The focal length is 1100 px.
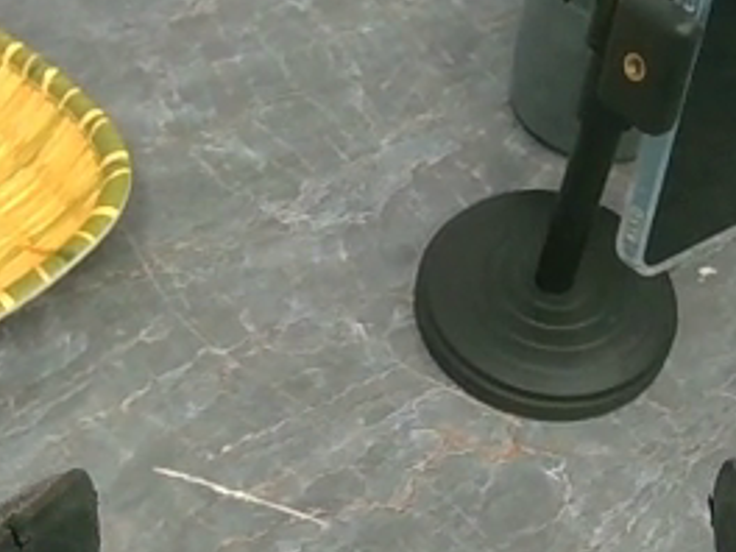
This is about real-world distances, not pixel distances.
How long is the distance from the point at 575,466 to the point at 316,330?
0.120 m

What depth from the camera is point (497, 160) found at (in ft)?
1.708

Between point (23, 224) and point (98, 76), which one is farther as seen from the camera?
point (98, 76)

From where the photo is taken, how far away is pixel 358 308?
0.465m

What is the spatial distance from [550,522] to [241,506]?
0.117m

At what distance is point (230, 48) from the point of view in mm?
554

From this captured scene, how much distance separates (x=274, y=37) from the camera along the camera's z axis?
0.562 metres

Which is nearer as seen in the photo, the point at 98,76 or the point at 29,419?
the point at 29,419

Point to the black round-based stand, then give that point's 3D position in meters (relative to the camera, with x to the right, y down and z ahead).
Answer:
[547,316], at (0.073, 0.017, 0.444)

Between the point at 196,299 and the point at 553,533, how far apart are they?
0.577 feet

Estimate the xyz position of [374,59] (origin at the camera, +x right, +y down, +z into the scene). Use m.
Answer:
(0.004, -0.107, 0.557)

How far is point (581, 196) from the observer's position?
0.403 metres

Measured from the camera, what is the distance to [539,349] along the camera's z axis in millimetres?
437

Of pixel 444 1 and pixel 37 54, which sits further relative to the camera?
pixel 444 1

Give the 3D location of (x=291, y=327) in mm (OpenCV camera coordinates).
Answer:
(-32, 22, 457)

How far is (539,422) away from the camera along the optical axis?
0.436 metres

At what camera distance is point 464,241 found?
47.0 cm

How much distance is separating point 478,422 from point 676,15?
19.7cm
